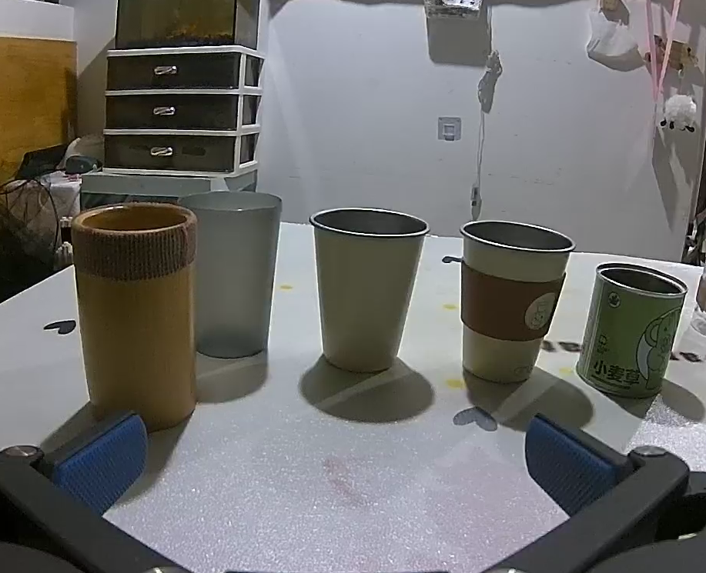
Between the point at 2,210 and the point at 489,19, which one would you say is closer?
the point at 2,210

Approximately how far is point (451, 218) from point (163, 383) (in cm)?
107.2

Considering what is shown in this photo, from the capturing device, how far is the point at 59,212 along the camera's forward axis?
3.483 ft

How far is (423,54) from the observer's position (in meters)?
1.19

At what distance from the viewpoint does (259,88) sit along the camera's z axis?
123.0cm

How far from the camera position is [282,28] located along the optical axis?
1.21m

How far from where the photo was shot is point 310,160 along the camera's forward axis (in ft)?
4.24

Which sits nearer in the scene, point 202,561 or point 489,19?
point 202,561

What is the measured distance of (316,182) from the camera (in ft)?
4.28

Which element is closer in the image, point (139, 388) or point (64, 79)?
point (139, 388)

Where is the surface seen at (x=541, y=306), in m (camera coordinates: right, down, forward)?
(0.120, 0.013, 0.353)

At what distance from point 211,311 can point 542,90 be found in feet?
3.45

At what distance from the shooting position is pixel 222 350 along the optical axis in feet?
1.26

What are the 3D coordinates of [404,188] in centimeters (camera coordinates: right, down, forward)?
(11.7, -22.0, 128.6)

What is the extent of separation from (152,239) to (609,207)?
3.909 ft

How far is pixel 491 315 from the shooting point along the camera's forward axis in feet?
1.18

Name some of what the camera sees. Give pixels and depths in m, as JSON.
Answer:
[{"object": "frosted grey tumbler", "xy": [232, 283], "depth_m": 0.370}, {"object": "brown sleeve", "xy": [513, 310], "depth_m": 0.352}, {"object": "white tabletop", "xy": [338, 483], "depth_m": 0.268}, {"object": "bamboo cup", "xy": [134, 314], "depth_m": 0.268}, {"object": "plain beige metal cup", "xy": [367, 291], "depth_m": 0.358}]

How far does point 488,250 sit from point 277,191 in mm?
1028
